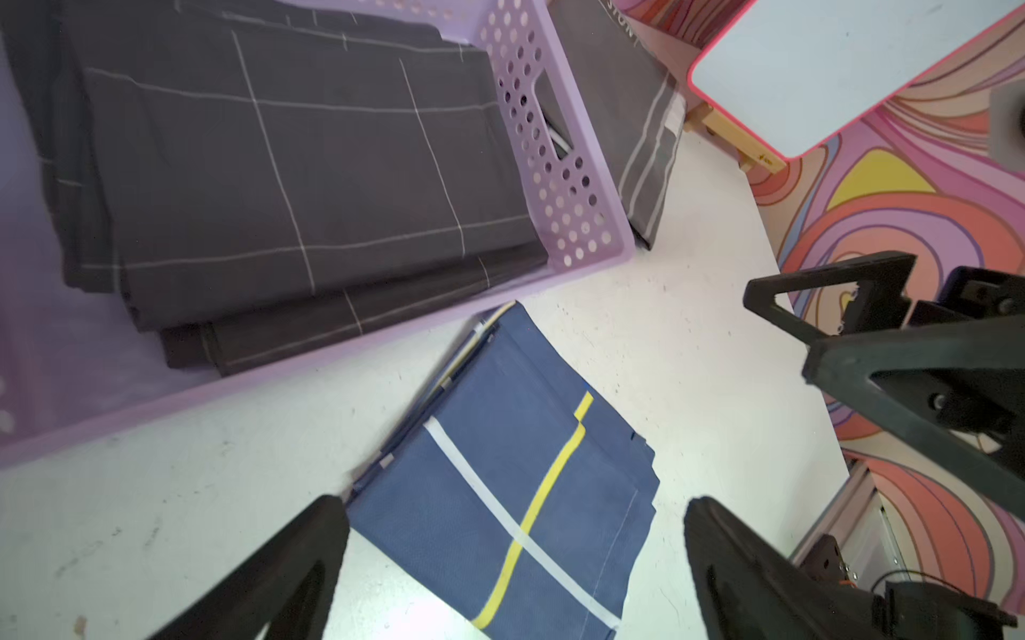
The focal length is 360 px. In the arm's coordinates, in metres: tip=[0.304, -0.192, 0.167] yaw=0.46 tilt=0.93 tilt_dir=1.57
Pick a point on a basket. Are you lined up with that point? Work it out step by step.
Basket: at (97, 358)
Where the gripper would land if it went straight down: (388, 477)
Gap right in the picture ~ -0.136 m
Gap up in the picture ~ 0.053 m
Picture right, in the arm's axes = (cos(yaw), sin(yaw)) = (cos(0.46), sin(0.46)) = (0.896, 0.444)
Picture up, in the arm's axes = (-sin(yaw), cos(yaw)) = (-0.444, 0.896)
Move = gap right * picture right + gap up * picture up = -0.136 * (0.896, 0.444) + 0.053 * (-0.444, 0.896) = (-0.145, -0.013) m
New position = tip + move = (0.304, -0.192) + (-0.145, -0.013) = (0.159, -0.205) m
Distance to move = sqrt((-0.145)**2 + (-0.013)**2) = 0.146 m
Lined up (within 0.02 m)? 0.146 >= 0.02, so no
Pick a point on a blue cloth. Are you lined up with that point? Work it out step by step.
Blue cloth: at (503, 409)
Where the gripper would land if it went straight down: (388, 477)
Gap right in the picture ~ 0.079 m
Gap up in the picture ~ 0.040 m
Picture right, in the arm's axes = (cos(yaw), sin(yaw)) = (cos(0.46), sin(0.46)) = (0.896, 0.444)
Picture up, in the arm's axes = (-sin(yaw), cos(yaw)) = (-0.444, 0.896)
Move = gap right * picture right + gap up * picture up = 0.079 * (0.896, 0.444) + 0.040 * (-0.444, 0.896) = (0.053, 0.071) m
New position = tip + move = (0.304, -0.192) + (0.053, 0.071) = (0.357, -0.121) m
Distance to move = sqrt(0.053**2 + 0.071**2) = 0.089 m
Lined up (within 0.02 m)? 0.089 >= 0.02, so no
